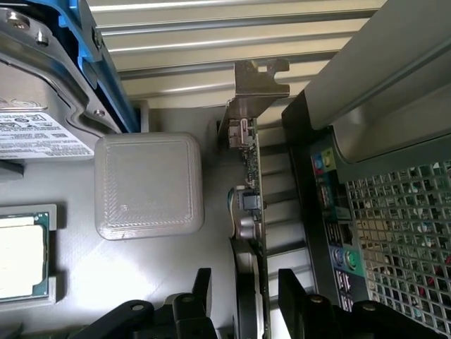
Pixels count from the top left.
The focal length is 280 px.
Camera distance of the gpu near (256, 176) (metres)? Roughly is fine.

Roughly 0.13 metres.

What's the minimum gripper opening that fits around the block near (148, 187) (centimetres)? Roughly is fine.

It measures about 3 centimetres.

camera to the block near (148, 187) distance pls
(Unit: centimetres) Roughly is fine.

The block near (148, 187) sits about 7 centimetres away.

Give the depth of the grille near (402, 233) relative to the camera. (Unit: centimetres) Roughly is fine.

14 centimetres, roughly.

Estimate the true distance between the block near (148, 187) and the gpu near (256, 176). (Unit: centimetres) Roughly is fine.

Around 7 centimetres, point to point.

